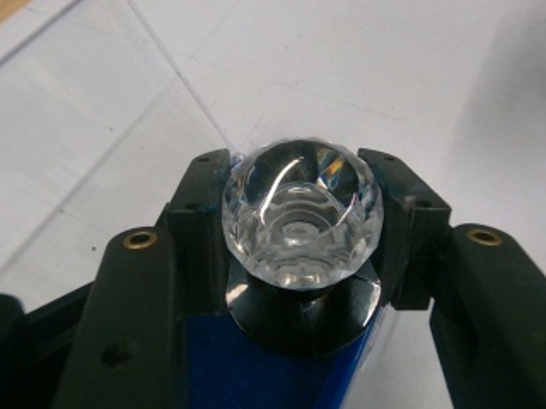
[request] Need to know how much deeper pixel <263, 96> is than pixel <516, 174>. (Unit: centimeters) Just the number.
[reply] 3.8
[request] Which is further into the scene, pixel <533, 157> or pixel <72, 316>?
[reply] pixel <533, 157>
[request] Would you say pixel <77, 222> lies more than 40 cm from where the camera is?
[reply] no
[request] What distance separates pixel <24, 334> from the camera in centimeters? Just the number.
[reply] 6.2
